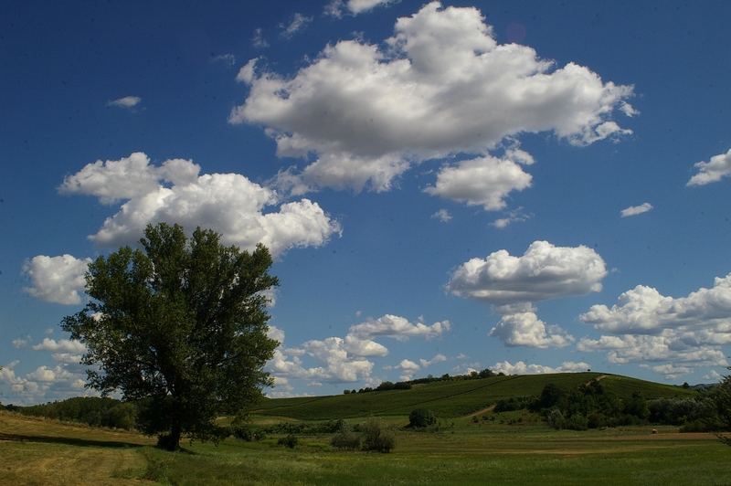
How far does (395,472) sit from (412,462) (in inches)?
363

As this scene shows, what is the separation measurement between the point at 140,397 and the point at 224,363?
640 centimetres

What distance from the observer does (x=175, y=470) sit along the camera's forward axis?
81.4 ft

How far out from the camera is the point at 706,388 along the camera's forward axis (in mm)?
34812

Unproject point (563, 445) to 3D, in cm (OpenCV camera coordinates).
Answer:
(2683, 2745, 7238)

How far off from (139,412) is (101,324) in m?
8.61

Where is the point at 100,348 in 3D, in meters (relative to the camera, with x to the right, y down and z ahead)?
(-17.71, 7.07, 35.72)

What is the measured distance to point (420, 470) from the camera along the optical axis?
136 feet

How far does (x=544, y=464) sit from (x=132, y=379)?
33296 millimetres

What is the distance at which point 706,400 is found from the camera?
31078 mm

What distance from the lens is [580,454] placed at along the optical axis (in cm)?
5578

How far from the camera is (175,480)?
73.5 ft

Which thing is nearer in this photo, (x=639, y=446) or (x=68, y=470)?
(x=68, y=470)

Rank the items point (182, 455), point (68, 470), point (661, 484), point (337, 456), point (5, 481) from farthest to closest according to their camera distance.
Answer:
point (337, 456) > point (182, 455) > point (661, 484) > point (68, 470) > point (5, 481)

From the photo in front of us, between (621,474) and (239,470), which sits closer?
(239,470)

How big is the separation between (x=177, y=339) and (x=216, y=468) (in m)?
10.5

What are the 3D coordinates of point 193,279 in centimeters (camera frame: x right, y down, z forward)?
(-1307, 274, 4050)

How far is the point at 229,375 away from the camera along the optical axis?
3909cm

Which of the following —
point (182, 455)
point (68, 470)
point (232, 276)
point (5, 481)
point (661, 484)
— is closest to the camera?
point (5, 481)

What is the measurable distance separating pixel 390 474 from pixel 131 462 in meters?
19.0

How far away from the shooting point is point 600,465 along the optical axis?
4278 cm

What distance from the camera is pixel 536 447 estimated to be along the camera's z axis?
230 ft

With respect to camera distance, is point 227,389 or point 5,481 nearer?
point 5,481
